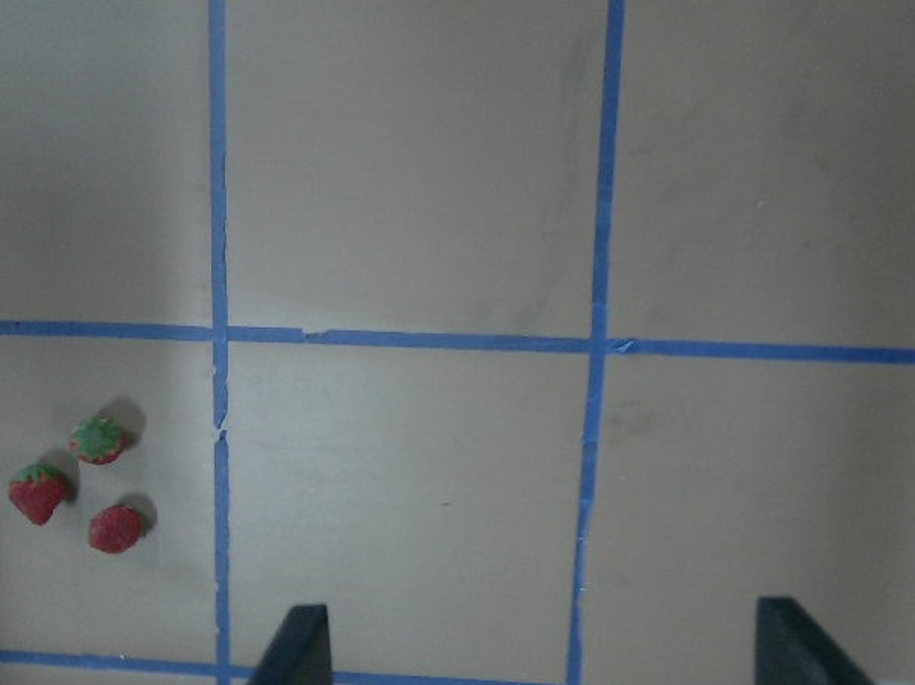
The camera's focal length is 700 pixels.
gap between jaw tips and the small red strawberry @ 38,489? I need it in centimeters. Number only.
Answer:
42.1
